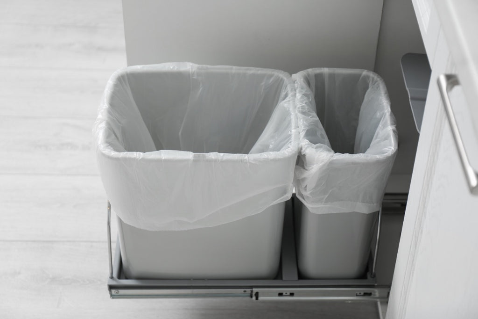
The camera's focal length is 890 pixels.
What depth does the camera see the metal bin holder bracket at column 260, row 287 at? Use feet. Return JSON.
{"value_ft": 4.8}
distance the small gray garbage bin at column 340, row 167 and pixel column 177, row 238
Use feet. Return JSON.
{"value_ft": 0.9}
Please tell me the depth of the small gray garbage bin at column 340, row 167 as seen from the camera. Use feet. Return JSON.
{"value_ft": 4.4}
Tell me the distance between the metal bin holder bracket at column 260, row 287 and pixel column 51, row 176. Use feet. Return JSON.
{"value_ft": 1.9}
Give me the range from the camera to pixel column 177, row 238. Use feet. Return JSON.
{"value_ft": 4.7}
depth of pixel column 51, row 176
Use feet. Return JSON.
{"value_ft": 5.9}
